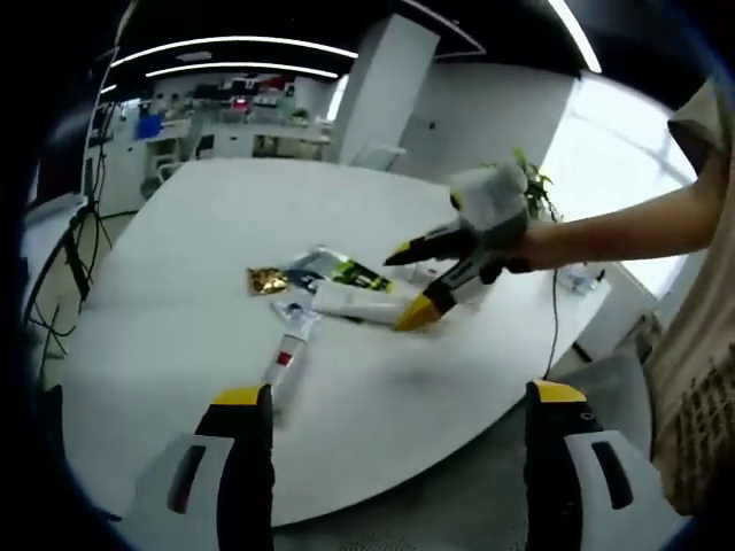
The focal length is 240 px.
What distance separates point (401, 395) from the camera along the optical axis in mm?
249

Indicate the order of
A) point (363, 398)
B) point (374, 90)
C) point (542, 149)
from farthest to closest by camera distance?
point (374, 90) → point (542, 149) → point (363, 398)

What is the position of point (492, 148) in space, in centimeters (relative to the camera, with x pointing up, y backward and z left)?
(151.4, -228.1, -113.4)

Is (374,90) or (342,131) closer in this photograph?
(374,90)

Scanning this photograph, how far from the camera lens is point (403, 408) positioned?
9.30 inches

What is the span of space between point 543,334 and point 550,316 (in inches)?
4.49

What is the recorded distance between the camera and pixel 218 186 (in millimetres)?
532

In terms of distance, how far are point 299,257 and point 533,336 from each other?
465 mm

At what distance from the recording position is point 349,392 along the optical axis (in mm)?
234

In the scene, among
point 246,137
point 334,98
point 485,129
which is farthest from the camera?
point 334,98

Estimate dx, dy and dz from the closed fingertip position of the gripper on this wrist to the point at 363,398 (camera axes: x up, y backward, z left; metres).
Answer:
(-0.071, -0.108, 0.027)

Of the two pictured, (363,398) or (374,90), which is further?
(374,90)

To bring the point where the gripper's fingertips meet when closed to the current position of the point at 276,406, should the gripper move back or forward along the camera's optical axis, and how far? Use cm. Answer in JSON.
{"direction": "forward", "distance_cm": 5.0}

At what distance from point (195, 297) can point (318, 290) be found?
0.18 m

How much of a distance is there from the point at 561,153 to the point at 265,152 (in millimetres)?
4595

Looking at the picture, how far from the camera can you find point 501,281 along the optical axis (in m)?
0.57

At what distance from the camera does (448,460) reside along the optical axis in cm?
19.9

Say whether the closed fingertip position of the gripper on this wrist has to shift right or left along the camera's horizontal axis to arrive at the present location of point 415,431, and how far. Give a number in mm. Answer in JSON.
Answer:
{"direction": "right", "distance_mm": 27}

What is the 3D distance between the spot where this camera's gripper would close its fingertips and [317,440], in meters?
0.13

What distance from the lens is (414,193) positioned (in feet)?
3.33

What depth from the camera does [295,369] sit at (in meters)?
0.21

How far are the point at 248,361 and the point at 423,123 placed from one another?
11.893ft

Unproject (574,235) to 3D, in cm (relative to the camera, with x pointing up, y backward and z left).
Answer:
(5.2, -21.1, -20.3)

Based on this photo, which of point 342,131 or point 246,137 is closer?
point 246,137

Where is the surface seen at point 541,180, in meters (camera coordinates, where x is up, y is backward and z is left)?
(0.465, -0.886, -0.683)

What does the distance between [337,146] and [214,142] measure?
1.46m

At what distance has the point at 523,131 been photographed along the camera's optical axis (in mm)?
1940
